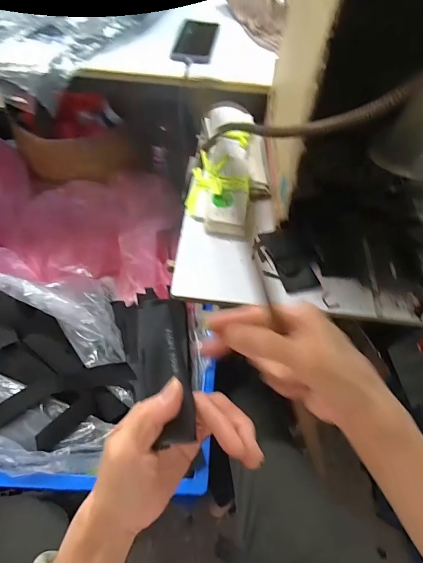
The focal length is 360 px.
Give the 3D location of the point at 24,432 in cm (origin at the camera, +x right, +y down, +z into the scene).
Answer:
(-33.5, 27.1, 64.8)

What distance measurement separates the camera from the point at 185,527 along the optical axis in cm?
90.2

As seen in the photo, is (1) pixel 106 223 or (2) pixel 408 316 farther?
(1) pixel 106 223

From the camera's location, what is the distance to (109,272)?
0.886 m

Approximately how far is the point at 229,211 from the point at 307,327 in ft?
0.956

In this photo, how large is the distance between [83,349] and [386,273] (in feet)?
1.853

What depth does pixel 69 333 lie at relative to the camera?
28.50 inches

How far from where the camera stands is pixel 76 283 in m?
0.887

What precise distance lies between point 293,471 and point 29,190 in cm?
86.8

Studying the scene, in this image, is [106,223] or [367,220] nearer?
[367,220]

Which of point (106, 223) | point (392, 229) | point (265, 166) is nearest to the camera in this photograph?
point (392, 229)

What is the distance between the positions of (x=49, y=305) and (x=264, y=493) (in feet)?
1.645

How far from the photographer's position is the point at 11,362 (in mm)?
680

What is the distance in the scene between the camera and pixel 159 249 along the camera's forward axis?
0.776 meters

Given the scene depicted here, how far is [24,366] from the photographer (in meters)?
0.688

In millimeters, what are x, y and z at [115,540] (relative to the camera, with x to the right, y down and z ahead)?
(-66, 178, 249)

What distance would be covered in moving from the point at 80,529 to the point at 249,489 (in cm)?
35.0

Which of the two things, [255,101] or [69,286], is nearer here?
[255,101]

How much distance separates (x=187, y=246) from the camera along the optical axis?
516 millimetres

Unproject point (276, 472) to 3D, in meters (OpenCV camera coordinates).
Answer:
(0.097, 0.285, 0.542)

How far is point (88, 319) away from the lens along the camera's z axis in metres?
0.743

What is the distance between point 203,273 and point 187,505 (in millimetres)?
723

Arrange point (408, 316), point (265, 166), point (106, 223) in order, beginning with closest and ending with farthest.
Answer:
point (408, 316) → point (265, 166) → point (106, 223)
